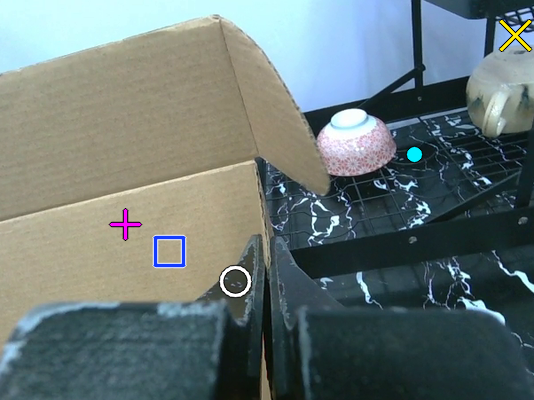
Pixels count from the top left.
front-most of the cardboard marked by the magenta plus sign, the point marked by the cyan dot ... The cardboard marked by the magenta plus sign.
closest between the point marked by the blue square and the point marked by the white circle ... The point marked by the white circle.
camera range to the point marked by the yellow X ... 0.478 m.
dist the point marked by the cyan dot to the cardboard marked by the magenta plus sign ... 0.453 m.
